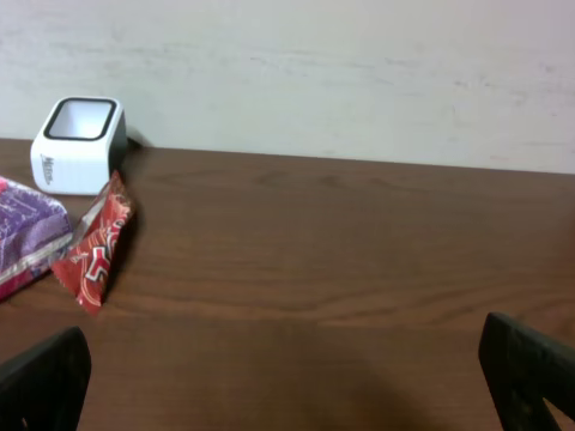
Suppose the snack packet at <80, 269> doesn't move. Would the gripper need to move left to come in line with it? Yes or no? -> Yes
do the fingertips overshoot the snack packet at <80, 269> when the gripper goes 400 mm forward? Yes or no? -> Yes
